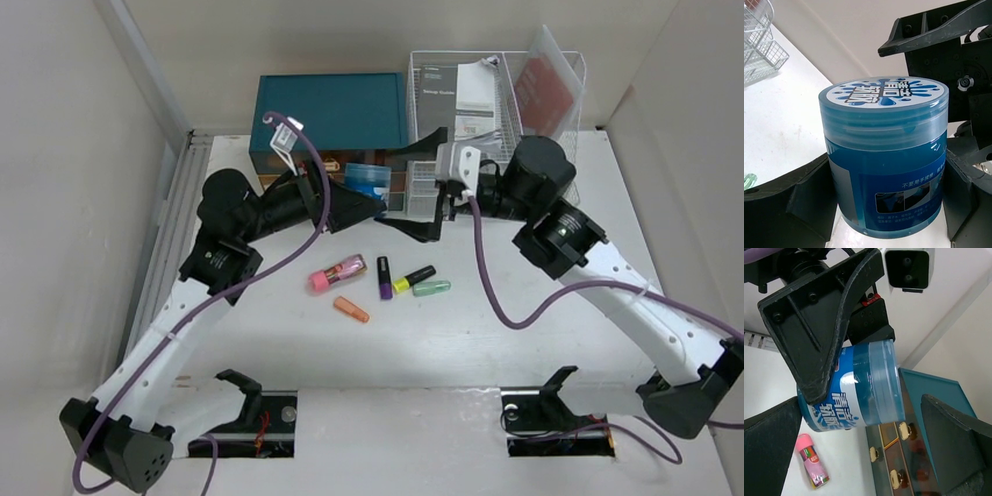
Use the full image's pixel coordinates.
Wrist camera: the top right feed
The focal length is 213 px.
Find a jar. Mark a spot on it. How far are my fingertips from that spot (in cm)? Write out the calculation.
Where the fingertips would meet: at (889, 150), depth: about 14.9 cm
Jar: at (885, 157), depth: about 8.7 cm
Forward = object depth - fingertip depth = 8.7 - 14.9 = -6.2 cm
Right of the fingertips: about 0.1 cm
Down from the fingertips: about -0.4 cm
Distance = sqrt(forward^2 + right^2 + down^2) = sqrt((-6.2)^2 + 0.1^2 + (-0.4)^2) = 6.2 cm
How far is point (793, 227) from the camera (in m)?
0.076
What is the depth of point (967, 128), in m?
0.217
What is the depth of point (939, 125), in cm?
9.5
